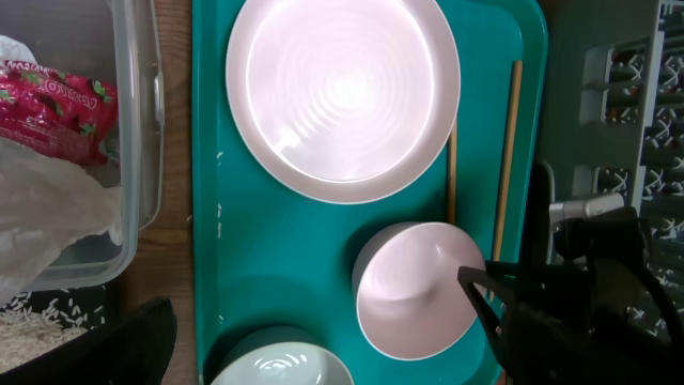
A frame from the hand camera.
Looking through the gripper camera, what's the vertical distance between the gripper's aim line and the red wrapper seen at 53,102? (in millimeters)
=> A correction of 33 mm up.
I need the distance from the fingertips to the napkin seen at 43,215. (in millimeters)
=> That's about 149 mm.
How far left or right should I steer the arm to line up with the red wrapper seen at 53,102? (in millimeters)
=> It comes to 163 mm left.
Would the hand remain short of the red wrapper seen at 53,102 following a 80 mm forward move along its axis? Yes or no?
=> yes
